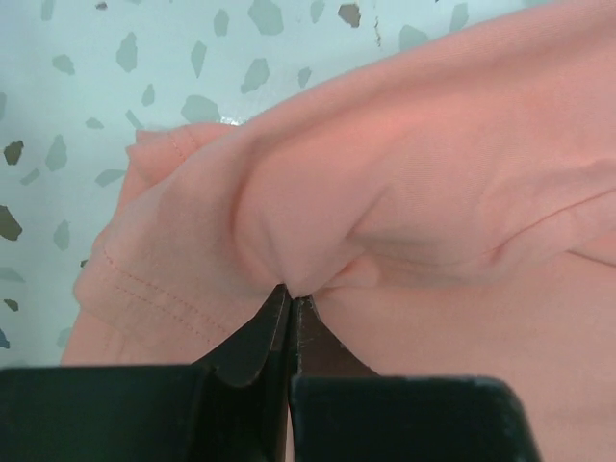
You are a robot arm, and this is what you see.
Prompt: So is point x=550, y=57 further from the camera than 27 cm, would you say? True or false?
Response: False

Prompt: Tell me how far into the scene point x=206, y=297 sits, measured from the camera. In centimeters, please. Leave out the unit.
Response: 16.0

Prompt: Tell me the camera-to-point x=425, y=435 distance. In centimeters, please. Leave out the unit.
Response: 3.0

